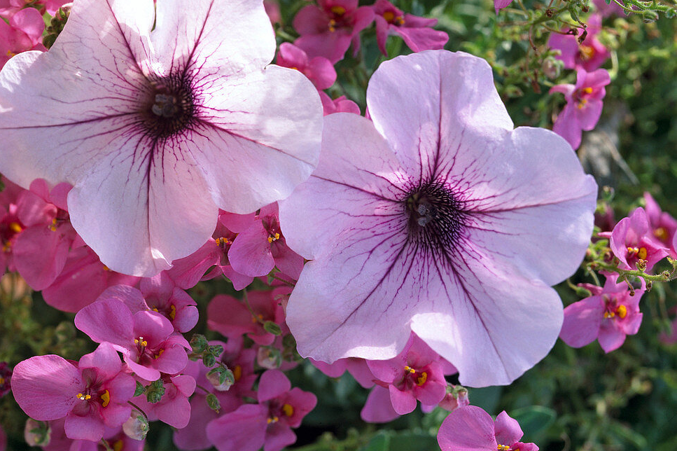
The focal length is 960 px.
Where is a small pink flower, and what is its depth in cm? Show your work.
Position in the image: (75, 391)
Edges: (11, 383), (129, 397)
Span in the image = sqrt((129 - 11)^2 + (397 - 383)^2) = 119 px
True span ≈ 2.6 cm
Depth = focal length * true span / span in the image = 960 * 2.6 / 119 = 21.0 cm
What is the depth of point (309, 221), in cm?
21.1
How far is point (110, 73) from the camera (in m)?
0.220
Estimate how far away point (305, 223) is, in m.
0.211
